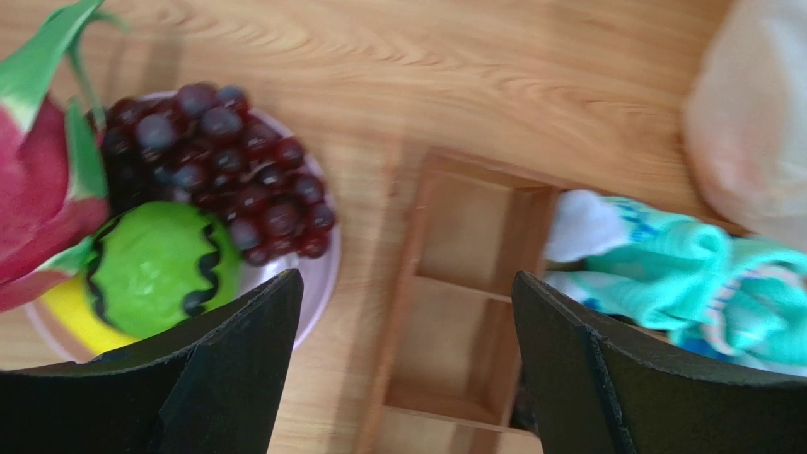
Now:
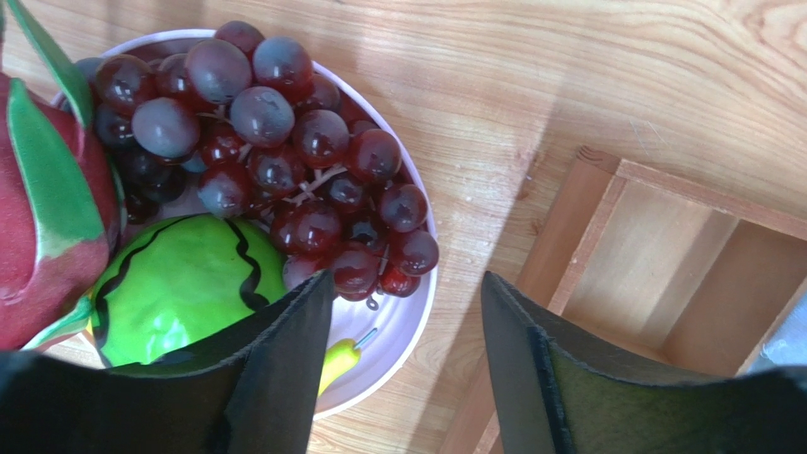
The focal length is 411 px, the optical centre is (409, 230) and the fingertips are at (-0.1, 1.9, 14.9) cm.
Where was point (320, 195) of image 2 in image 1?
[256, 181]
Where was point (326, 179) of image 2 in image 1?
[260, 169]
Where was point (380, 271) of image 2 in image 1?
[298, 233]
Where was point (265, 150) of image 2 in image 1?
[221, 145]
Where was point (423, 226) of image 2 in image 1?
[323, 201]
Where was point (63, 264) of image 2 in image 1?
[79, 208]
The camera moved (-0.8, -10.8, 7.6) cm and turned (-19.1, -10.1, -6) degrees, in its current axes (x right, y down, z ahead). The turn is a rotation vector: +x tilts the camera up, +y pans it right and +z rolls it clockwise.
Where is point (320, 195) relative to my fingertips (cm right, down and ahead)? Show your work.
Same point in image 1: (256, 181)
Lens distortion: small
Corrected for the turn = (256, 181) rotated by (19.1, 10.1, 6) degrees = (337, 23)
Parallax in y = 23 - 195 = -172 px
Pixels from centre = 23 - 230 = -207 px
Depth = (focal length * move down - pixels from centre * move ahead) / parallax = (411 * (-10.8) - (-207) * 7.6) / (-172) = (-4438.8 - (-1573.2)) / (-172) = -2865.6 / (-172) = 16.7 cm
Right of the camera = (x - centre x) * depth / focal length = (320 - 409) * 16.7 / 411 = -3.6 cm
Down from the camera = (y - centre y) * depth / focal length = (195 - 230) * 16.7 / 411 = -1.4 cm
From the fingertips = (right, down, depth) - fingertips = (-3.6, -1.4, 16.7) - (-0.1, 1.9, 14.9) = (-3.5, -3.3, 1.8) cm
Would the fingertips close on that exact spot? no
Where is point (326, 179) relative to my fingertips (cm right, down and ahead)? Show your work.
Same point in image 1: (260, 169)
Lens distortion: small
Corrected for the turn = (260, 169) rotated by (19.1, 10.1, 6) degrees = (341, 9)
Parallax in y = 9 - 179 = -170 px
Pixels from centre = 9 - 230 = -221 px
Depth = (focal length * move down - pixels from centre * move ahead) / parallax = (411 * (-10.8) - (-221) * 7.6) / (-170) = (-4438.8 - (-1679.6)) / (-170) = -2759.2 / (-170) = 16.2 cm
Right of the camera = (x - centre x) * depth / focal length = (326 - 409) * 16.2 / 411 = -3.3 cm
Down from the camera = (y - centre y) * depth / focal length = (179 - 230) * 16.2 / 411 = -2.0 cm
From the fingertips = (right, down, depth) - fingertips = (-3.3, -2.0, 16.2) - (-0.1, 1.9, 14.9) = (-3.2, -3.9, 1.3) cm
Would the fingertips close on that exact spot? no
